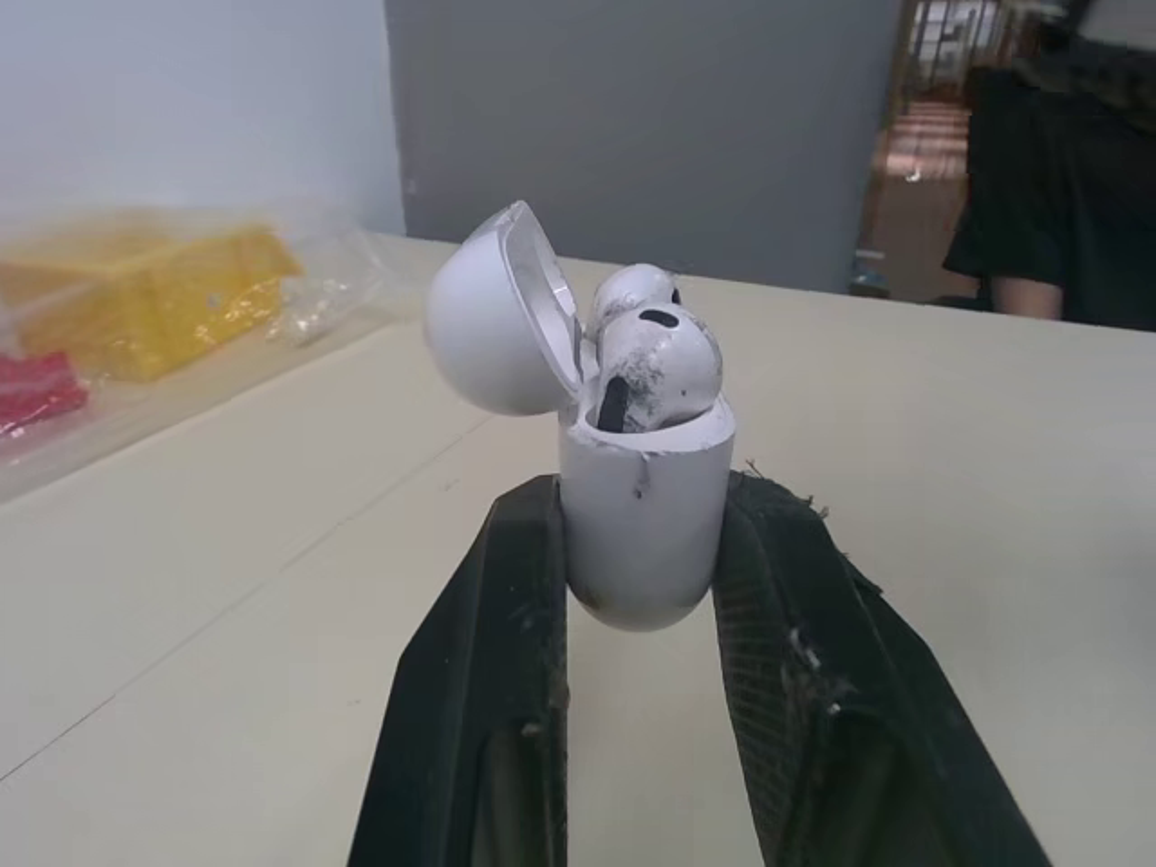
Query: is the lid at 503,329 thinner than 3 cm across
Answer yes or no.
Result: Yes.
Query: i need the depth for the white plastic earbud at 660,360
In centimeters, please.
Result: Approx. 7.4 cm.
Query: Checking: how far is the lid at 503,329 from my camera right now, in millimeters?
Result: Approx. 73 mm.
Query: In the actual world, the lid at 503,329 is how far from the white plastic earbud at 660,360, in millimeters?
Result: Approx. 17 mm.
